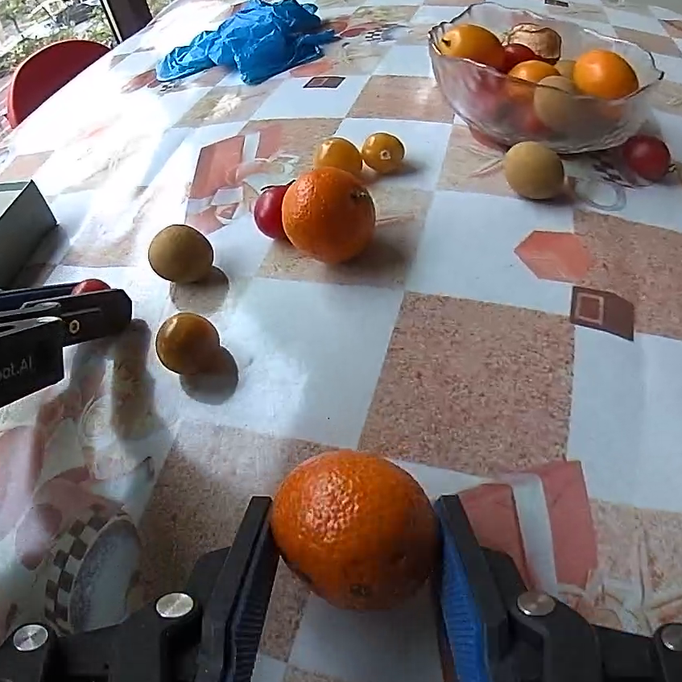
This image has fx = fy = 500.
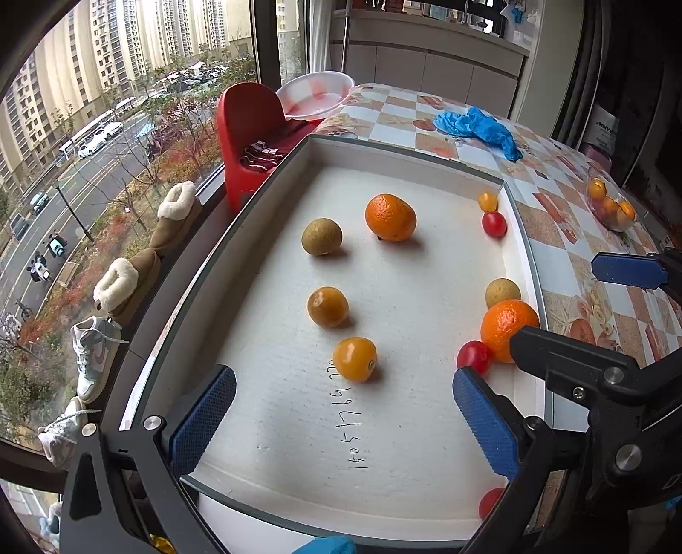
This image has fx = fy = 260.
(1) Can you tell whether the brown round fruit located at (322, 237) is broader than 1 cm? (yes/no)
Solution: Yes.
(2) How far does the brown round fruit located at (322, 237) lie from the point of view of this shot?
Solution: ~16.5 cm.
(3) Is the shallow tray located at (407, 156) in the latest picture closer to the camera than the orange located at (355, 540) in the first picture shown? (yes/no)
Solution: No.
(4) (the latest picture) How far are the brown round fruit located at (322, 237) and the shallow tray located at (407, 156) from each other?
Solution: ~13.6 cm.
